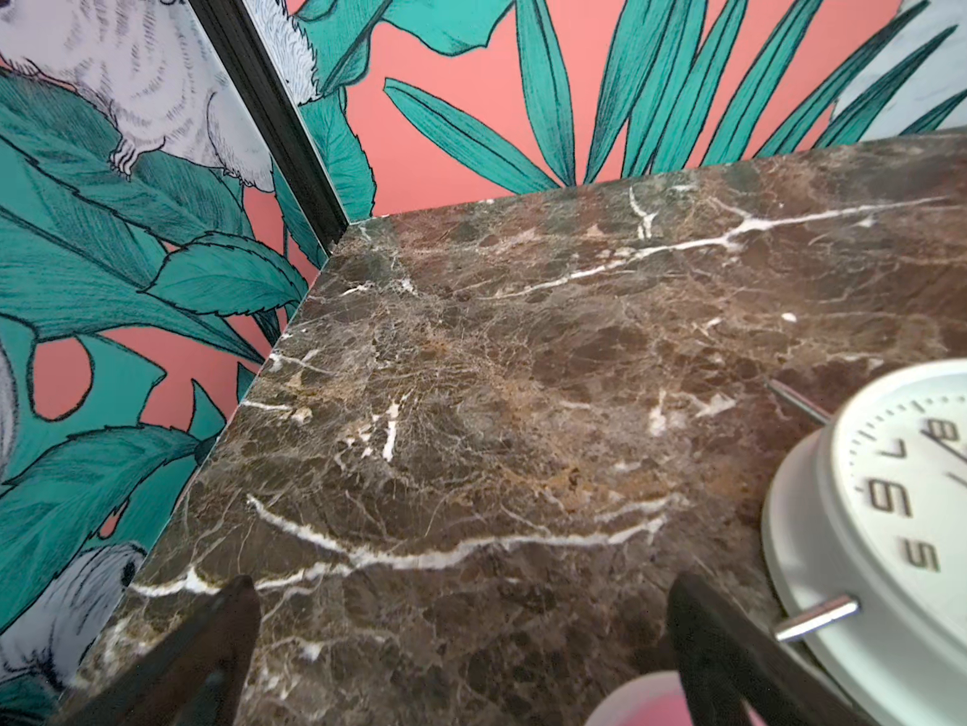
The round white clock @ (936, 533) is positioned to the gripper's right.
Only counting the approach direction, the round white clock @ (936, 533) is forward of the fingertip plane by 2.3 cm.
